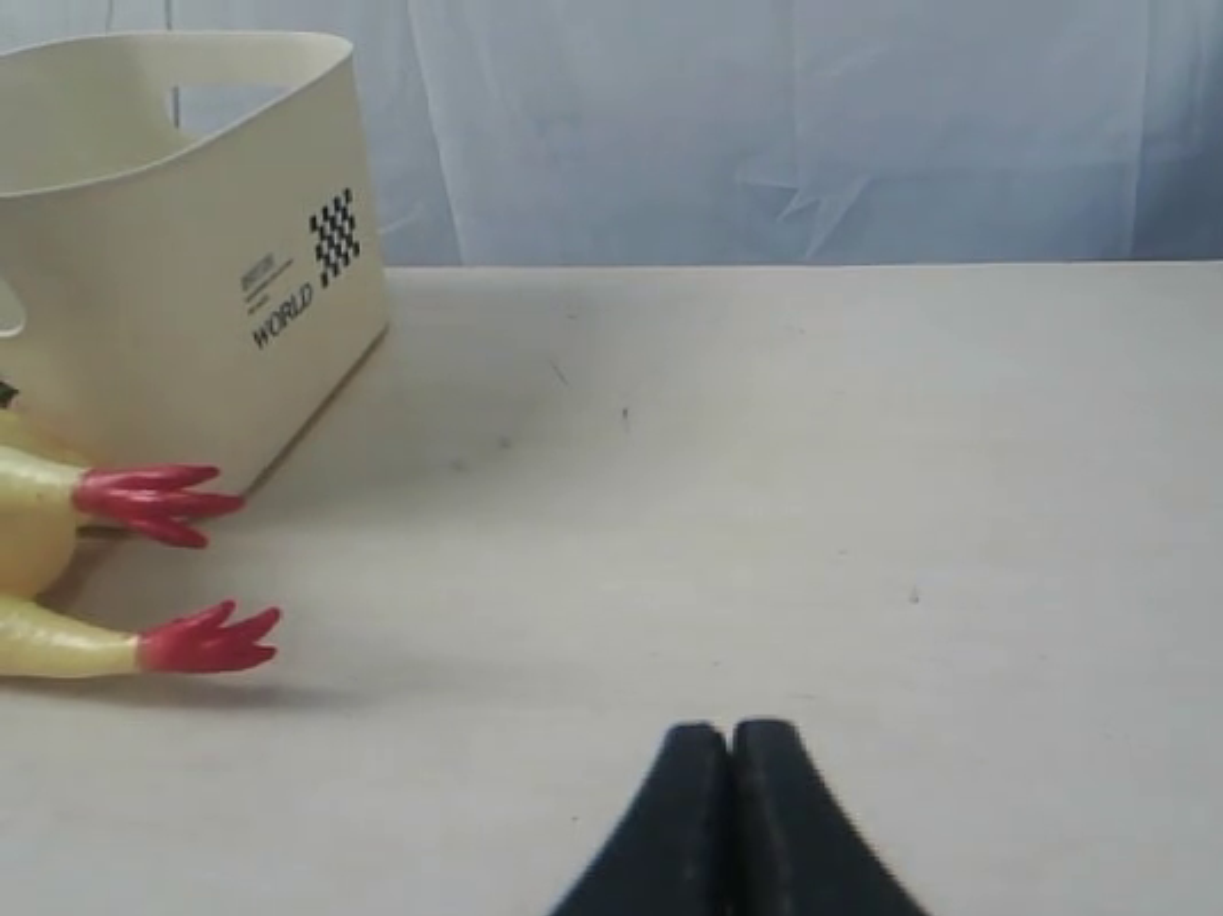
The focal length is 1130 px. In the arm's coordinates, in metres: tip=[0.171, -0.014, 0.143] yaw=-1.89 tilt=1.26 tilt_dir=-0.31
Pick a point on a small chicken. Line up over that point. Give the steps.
Small chicken: pixel (53, 493)
Spot straight below the gripper: below the picture
Gap right in the picture ≈ -0.211 m
Gap up in the picture ≈ 0.208 m
Picture right, in the arm's axes = (cos(yaw), sin(yaw)) = (cos(-1.89), sin(-1.89)) = (-0.314, -0.949)
Picture up, in the arm's axes = (-sin(yaw), cos(yaw)) = (0.949, -0.314)
Move = gap right × picture right + gap up × picture up = -0.211 × (-0.314, -0.949) + 0.208 × (0.949, -0.314) = (0.264, 0.135) m
Goal = tip + move = (0.171, -0.014) + (0.264, 0.135) = (0.435, 0.121) m
Distance to move = √(0.264² + 0.135²) = 0.297 m
Lined up to begin with (within 0.02 m)? 0.297 ≥ 0.02, so no
